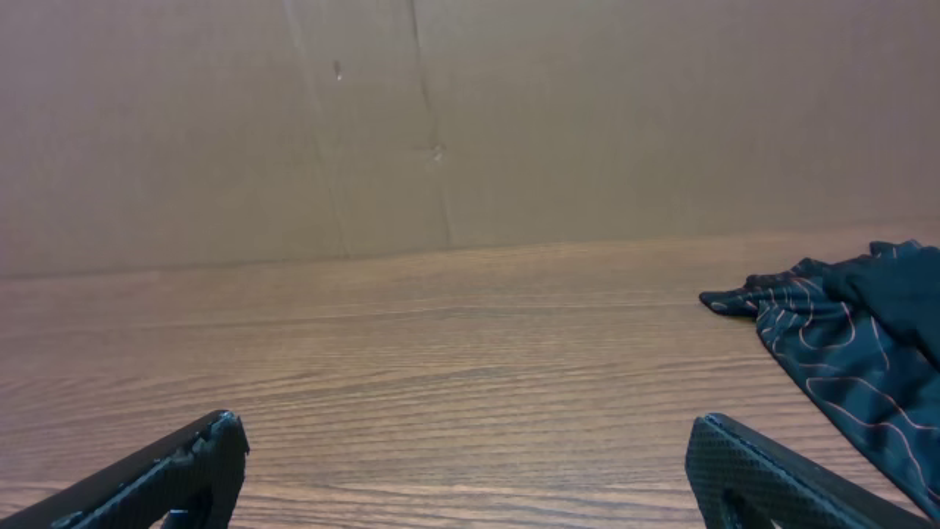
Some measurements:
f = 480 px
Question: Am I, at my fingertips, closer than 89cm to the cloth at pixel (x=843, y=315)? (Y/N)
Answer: Y.

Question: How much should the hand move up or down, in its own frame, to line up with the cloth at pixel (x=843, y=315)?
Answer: 11.9cm down.

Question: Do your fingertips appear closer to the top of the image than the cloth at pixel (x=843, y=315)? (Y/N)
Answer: N.

